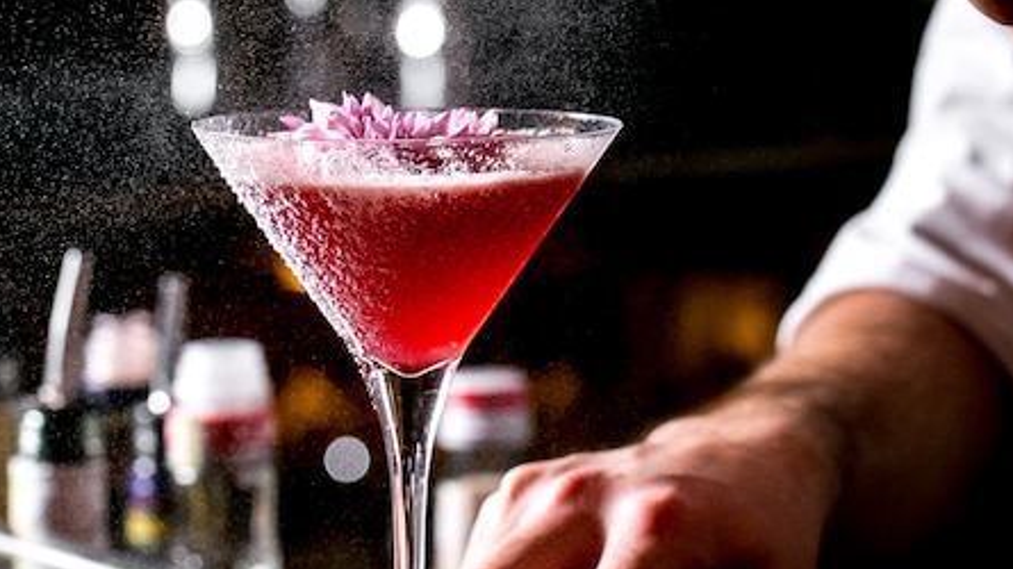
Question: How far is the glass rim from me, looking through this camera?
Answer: About 922 millimeters.

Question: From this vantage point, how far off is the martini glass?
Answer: It's 916 millimeters away.

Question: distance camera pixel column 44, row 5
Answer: It's about 1004 millimeters away.

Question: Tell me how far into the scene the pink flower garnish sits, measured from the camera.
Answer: 879 millimeters or so.

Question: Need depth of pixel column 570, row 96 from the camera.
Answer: Close to 1035 millimeters.

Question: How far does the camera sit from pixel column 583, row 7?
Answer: Pixel column 583, row 7 sits about 1017 millimeters away.

